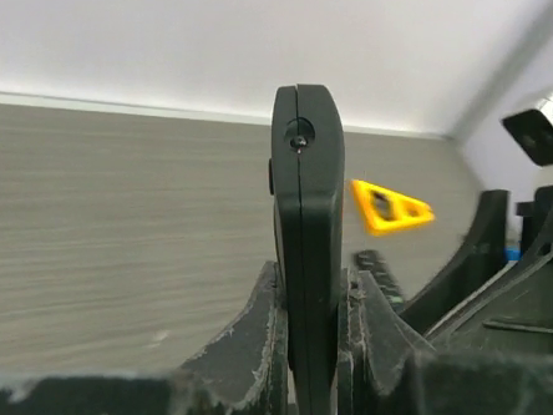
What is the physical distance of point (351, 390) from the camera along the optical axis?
0.066 metres

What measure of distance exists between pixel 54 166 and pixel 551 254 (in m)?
0.535

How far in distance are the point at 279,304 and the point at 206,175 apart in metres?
0.601

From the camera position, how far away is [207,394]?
4.0 cm

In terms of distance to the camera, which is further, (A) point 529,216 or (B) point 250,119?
(B) point 250,119

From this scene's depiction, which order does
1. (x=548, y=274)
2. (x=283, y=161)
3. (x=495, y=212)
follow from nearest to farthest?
(x=283, y=161), (x=548, y=274), (x=495, y=212)

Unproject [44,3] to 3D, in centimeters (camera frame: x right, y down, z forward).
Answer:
(-25.4, -22.6, 62.2)

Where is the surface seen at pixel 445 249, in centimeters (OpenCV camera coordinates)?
(26.0, 6.5, 80.3)

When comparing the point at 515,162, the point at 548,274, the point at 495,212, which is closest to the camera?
the point at 548,274

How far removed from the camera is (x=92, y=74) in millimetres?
709

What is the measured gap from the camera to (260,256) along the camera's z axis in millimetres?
645

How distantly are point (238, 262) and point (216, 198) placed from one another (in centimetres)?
9.7

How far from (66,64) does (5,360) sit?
37.7cm

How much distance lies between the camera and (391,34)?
2.711ft

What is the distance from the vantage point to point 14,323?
0.484 meters

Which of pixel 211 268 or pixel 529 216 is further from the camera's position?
pixel 211 268

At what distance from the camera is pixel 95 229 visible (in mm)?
581

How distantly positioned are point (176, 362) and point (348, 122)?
0.572m

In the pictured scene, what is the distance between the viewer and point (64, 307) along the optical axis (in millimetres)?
511

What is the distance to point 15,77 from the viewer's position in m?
0.678

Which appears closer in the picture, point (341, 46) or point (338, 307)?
point (338, 307)

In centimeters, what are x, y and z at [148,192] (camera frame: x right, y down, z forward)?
(-14.7, -1.7, 64.5)

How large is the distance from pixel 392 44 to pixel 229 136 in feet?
0.998
